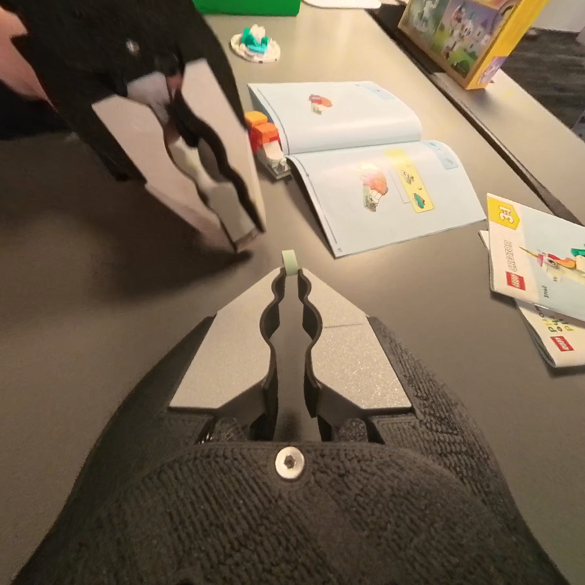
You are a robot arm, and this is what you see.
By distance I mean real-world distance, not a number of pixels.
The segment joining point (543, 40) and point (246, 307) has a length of 203.2 inches.
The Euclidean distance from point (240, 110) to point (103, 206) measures 4.9 inches.
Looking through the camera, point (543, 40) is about 116.4 inches away.
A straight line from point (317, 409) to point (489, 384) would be 6.3 inches long.
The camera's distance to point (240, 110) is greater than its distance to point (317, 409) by 3.1 inches.
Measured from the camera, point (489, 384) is 6.6 inches away.
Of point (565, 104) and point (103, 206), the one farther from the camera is point (565, 104).
